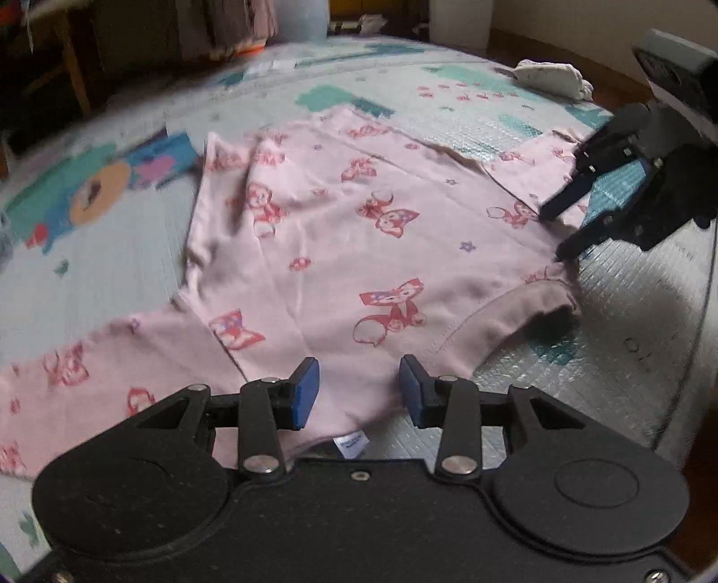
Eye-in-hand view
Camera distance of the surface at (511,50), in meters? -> about 1.125 m
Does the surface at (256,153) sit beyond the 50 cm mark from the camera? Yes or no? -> no
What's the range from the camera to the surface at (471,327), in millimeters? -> about 175 mm
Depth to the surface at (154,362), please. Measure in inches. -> about 6.5 in
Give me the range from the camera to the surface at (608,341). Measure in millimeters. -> about 171 mm
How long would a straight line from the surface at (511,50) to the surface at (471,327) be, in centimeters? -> about 159.6 cm
